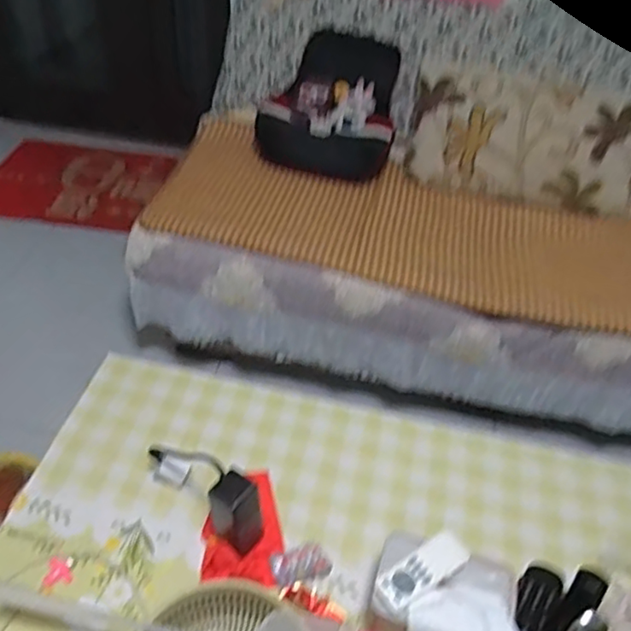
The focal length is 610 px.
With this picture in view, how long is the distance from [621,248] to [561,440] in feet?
1.761

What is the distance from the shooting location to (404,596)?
0.736 metres

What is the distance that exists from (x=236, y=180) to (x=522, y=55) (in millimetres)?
899

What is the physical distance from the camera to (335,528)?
2.943ft

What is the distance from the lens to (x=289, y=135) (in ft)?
5.730

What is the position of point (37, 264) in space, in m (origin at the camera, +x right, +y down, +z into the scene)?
(-0.889, -0.164, 1.929)

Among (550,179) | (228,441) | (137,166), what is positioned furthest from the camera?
(137,166)

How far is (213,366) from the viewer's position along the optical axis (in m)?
1.755

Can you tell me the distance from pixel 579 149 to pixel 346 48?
707 millimetres

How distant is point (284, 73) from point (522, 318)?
3.419 feet

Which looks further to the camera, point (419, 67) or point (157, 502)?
point (419, 67)

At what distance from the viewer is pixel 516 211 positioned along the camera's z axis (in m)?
1.689

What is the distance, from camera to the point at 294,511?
911 millimetres

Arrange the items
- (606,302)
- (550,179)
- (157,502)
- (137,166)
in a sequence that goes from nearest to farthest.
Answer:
(157,502) → (606,302) → (550,179) → (137,166)

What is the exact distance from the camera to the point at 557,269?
5.141ft

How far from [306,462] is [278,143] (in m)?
1.074

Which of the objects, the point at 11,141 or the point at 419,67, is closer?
the point at 419,67

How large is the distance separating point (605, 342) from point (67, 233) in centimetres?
163.3

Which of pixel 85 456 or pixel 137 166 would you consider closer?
pixel 85 456

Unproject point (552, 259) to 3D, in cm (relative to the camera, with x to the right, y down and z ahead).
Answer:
(61.3, -14.4, 159.3)

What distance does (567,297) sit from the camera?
149.0 centimetres

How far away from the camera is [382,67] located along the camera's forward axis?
1778mm

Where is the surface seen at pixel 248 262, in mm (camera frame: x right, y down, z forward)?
(-162, -127, 1456)
